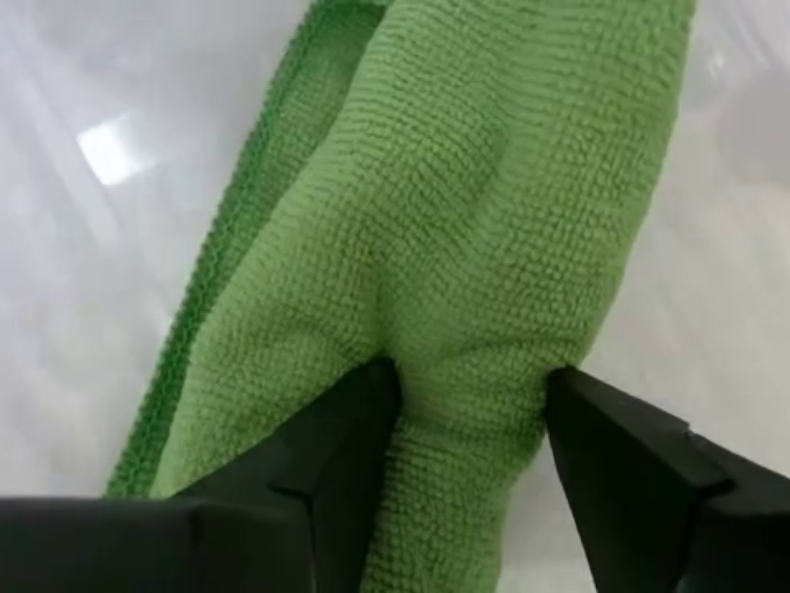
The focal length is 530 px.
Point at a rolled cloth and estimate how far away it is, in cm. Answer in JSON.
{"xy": [471, 353], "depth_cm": 9.8}
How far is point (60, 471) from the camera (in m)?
0.103
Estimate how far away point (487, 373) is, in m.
0.098
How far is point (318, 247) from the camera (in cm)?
9.6
